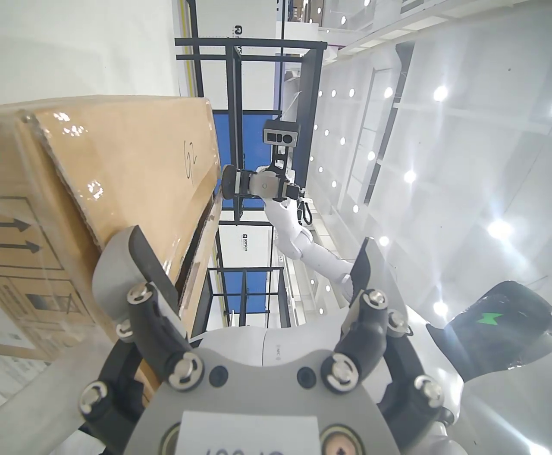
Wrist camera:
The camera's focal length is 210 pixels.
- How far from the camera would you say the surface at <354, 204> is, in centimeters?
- 538.1 centimeters
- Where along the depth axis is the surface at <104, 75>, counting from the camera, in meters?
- 0.288 meters
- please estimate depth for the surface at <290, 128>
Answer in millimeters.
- 358 millimeters
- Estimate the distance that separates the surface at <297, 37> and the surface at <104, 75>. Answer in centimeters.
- 451.7 centimeters
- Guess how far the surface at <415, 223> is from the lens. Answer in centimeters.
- 448.7 centimeters
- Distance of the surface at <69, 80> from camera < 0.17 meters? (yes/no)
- no
